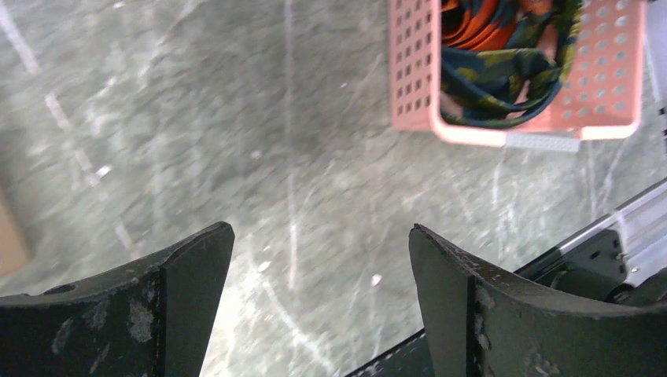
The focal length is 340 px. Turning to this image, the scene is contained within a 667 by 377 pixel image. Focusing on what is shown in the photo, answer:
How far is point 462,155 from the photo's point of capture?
0.34 m

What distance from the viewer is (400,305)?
33.2 centimetres

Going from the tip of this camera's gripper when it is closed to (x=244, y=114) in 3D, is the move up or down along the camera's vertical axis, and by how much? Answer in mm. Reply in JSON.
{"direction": "up", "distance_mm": 80}

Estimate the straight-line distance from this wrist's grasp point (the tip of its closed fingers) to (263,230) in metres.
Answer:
0.15

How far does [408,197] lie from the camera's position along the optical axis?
325 millimetres

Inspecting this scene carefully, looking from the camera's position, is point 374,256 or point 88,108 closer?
point 88,108

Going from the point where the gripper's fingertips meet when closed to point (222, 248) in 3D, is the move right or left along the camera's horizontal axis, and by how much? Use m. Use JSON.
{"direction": "left", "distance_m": 0.038}

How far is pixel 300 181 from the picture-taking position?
0.963 ft

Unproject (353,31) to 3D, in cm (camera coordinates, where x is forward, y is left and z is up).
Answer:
(29.8, -1.8, 14.1)

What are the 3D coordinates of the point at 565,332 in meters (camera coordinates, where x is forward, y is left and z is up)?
(0.050, -0.034, -0.021)

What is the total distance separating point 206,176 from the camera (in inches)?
10.67

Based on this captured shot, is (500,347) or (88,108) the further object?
(88,108)

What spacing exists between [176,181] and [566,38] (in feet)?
1.15

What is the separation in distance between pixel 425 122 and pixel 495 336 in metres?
0.20

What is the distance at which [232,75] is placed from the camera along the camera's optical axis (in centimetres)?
27.1

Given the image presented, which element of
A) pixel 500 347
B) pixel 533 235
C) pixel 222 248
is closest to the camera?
pixel 500 347

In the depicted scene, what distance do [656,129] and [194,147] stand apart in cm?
54.1

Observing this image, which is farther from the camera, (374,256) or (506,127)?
(374,256)

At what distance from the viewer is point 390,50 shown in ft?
0.99

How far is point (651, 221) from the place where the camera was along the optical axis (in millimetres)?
431

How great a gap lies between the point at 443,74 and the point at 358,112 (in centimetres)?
7.9

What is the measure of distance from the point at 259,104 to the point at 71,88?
0.433 feet

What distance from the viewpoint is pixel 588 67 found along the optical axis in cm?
32.3

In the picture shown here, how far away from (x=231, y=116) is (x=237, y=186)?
0.06 meters

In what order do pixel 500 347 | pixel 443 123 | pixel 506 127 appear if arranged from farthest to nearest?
pixel 506 127
pixel 443 123
pixel 500 347

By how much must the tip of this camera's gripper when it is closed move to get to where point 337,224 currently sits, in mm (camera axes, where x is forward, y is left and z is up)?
(157, -10, -13)

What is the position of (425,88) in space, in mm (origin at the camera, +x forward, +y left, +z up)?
(248, -68, 75)
